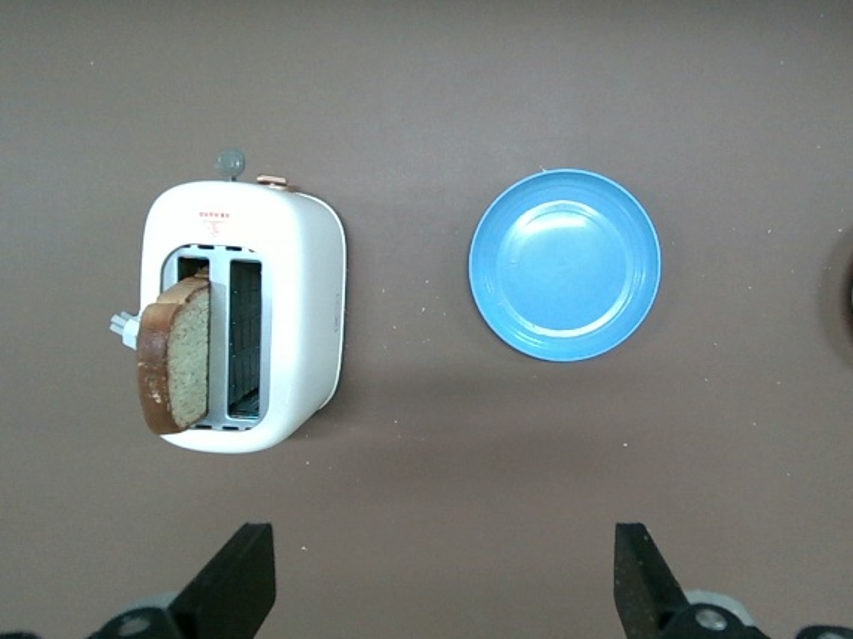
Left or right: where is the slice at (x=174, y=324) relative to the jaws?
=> Left.
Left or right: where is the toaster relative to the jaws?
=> Left.
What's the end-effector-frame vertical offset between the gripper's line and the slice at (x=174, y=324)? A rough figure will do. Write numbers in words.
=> Thirty-six millimetres up.
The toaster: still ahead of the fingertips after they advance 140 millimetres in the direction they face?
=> Yes.
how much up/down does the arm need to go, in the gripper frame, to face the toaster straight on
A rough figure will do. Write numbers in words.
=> Ninety-five millimetres up.
